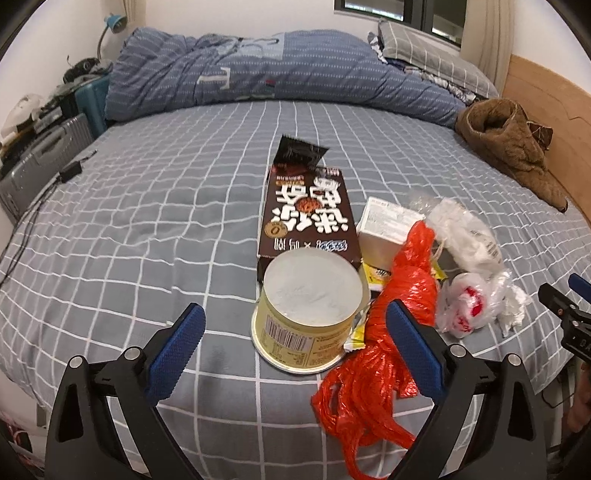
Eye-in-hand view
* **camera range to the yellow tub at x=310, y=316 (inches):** 5
